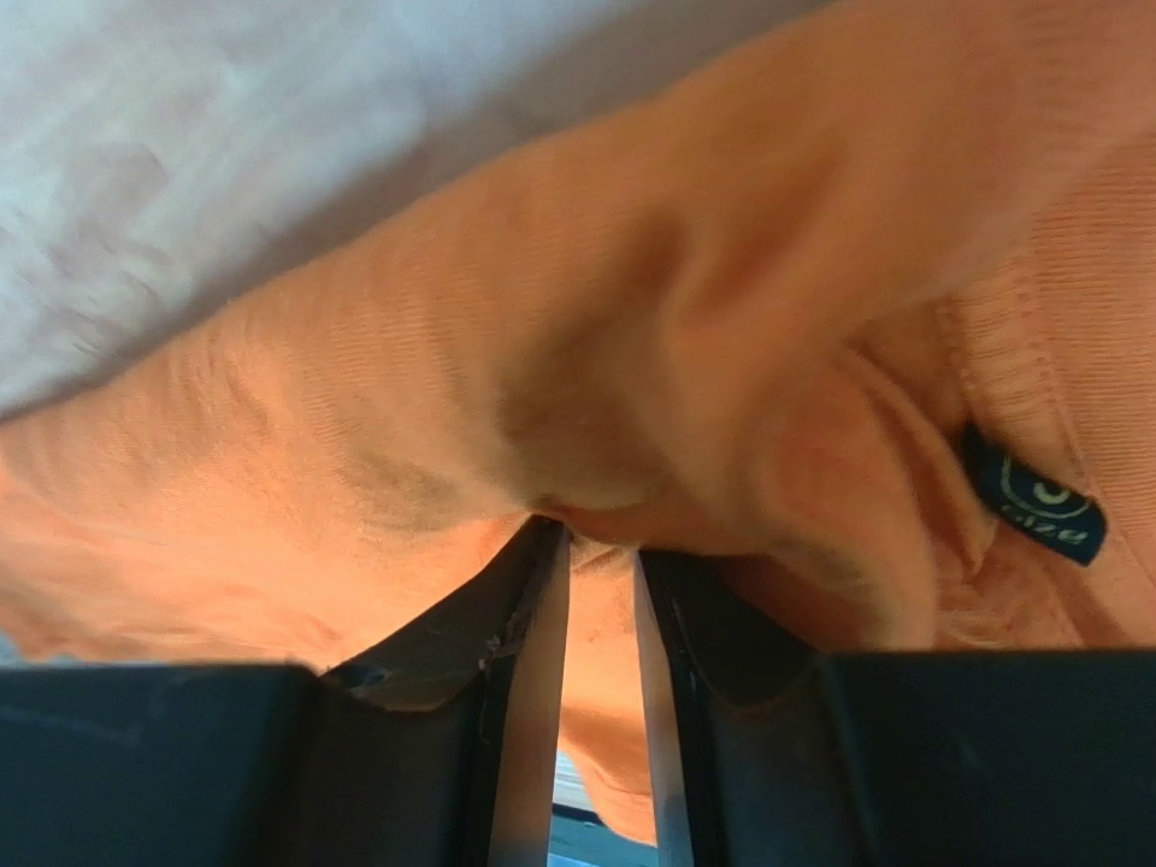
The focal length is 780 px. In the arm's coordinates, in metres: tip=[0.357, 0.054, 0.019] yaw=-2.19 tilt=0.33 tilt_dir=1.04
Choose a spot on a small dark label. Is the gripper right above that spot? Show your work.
Small dark label: at (1037, 503)
Where the gripper would land: (608, 497)
Offset right in the picture ~ 0.063 m
Offset up in the picture ~ 0.041 m
Picture right, in the arm's axes = (cos(yaw), sin(yaw)) = (cos(-2.19), sin(-2.19)) = (-0.580, -0.814)
Picture up, in the arm's axes = (-sin(yaw), cos(yaw)) = (0.814, -0.580)
Move = offset right * picture right + offset up * picture up = 0.063 * (-0.580, -0.814) + 0.041 * (0.814, -0.580) = (-0.003, -0.075) m
Target = tip + move = (0.357, 0.054) + (-0.003, -0.075) = (0.354, -0.021) m
Distance to move = sqrt((-0.003)**2 + (-0.075)**2) = 0.075 m
Lined up (within 0.02 m)? 0.075 >= 0.02, so no
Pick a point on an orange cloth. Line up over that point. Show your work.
Orange cloth: at (935, 194)
Where the gripper would land: (608, 497)
Offset right in the picture ~ 0.037 m
Offset up in the picture ~ 0.082 m
Picture right, in the arm's axes = (cos(yaw), sin(yaw)) = (cos(-2.19), sin(-2.19)) = (-0.580, -0.814)
Picture up, in the arm's axes = (-sin(yaw), cos(yaw)) = (0.814, -0.580)
Move = offset right * picture right + offset up * picture up = 0.037 * (-0.580, -0.814) + 0.082 * (0.814, -0.580) = (0.045, -0.078) m
Target = tip + move = (0.357, 0.054) + (0.045, -0.078) = (0.402, -0.024) m
Distance to move = sqrt(0.045**2 + (-0.078)**2) = 0.090 m
Lined up before moving (within 0.02 m)? 0.090 >= 0.02, so no
